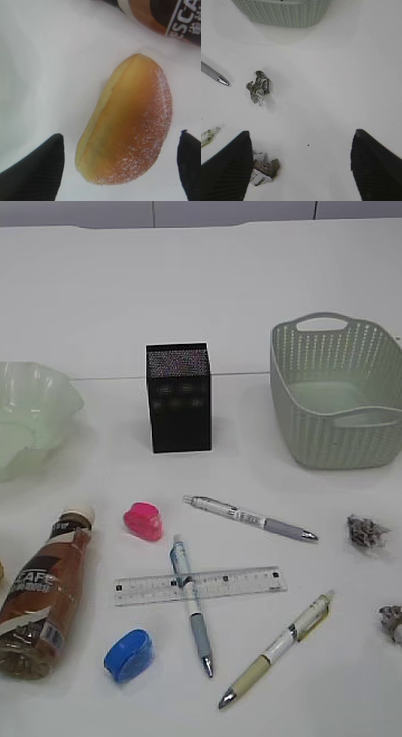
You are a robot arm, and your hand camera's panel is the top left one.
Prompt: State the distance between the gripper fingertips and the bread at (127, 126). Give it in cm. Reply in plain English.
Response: Right now, the bread at (127, 126) is 2.3 cm from the gripper tips.

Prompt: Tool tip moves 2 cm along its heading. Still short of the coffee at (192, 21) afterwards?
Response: yes

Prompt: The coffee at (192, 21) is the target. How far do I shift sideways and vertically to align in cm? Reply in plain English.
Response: The planar move that aligns the end effector with the coffee at (192, 21) is 4.5 cm right and 6.8 cm up.

